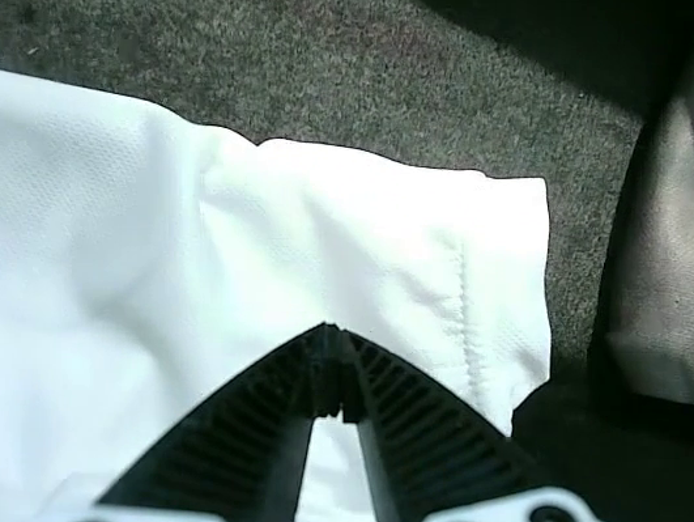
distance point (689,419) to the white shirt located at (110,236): 8.2 in
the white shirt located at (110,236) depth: 7.2 in
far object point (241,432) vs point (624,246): point (624,246)
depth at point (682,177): 7.9 in
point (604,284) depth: 8.3 in
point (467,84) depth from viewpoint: 8.3 in
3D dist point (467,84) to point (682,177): 3.3 in
